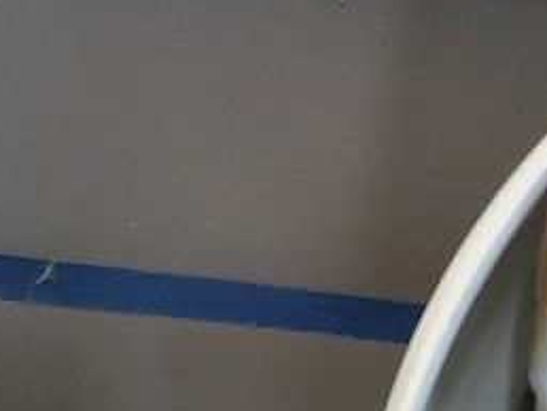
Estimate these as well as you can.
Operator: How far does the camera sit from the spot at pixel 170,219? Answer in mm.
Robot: 214 millimetres
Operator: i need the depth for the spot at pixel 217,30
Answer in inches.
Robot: 8.3 inches
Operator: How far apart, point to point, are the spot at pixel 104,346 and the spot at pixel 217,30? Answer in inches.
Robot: 2.9 inches
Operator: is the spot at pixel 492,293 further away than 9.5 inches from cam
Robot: no
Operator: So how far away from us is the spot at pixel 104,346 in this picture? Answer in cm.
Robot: 21.5 centimetres
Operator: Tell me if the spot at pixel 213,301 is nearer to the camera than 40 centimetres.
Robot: yes
